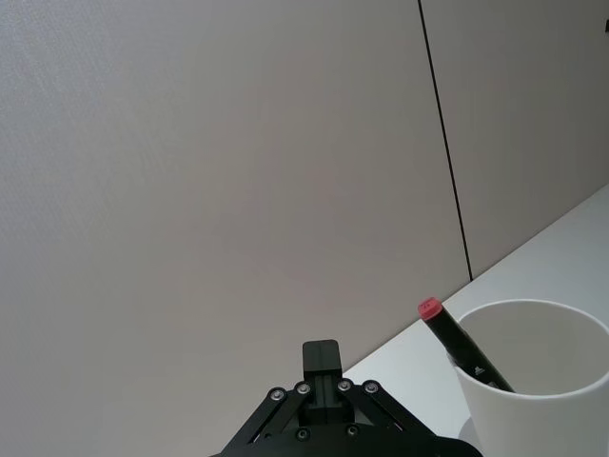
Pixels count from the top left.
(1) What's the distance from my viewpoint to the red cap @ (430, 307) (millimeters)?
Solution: 203
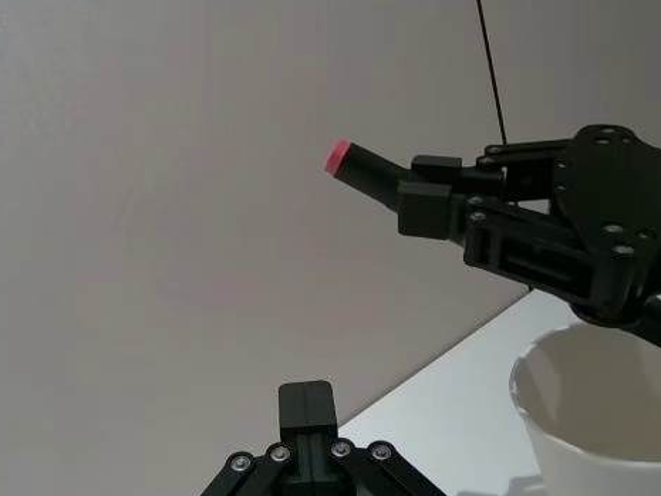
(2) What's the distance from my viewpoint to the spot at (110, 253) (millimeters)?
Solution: 302
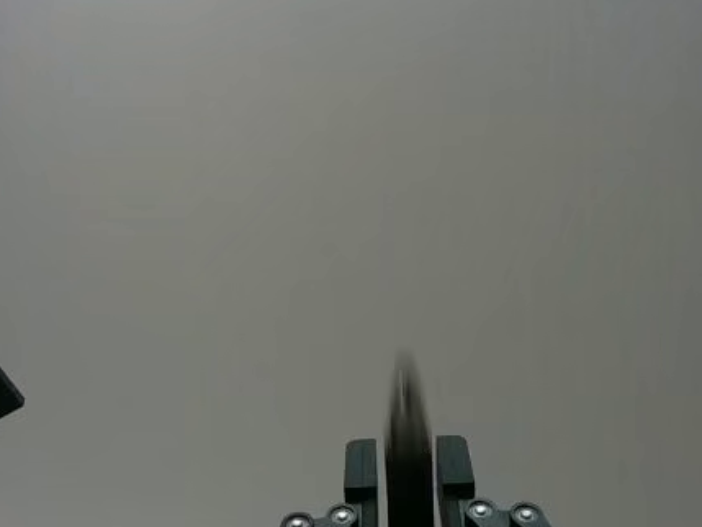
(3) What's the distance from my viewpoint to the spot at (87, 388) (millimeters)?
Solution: 534
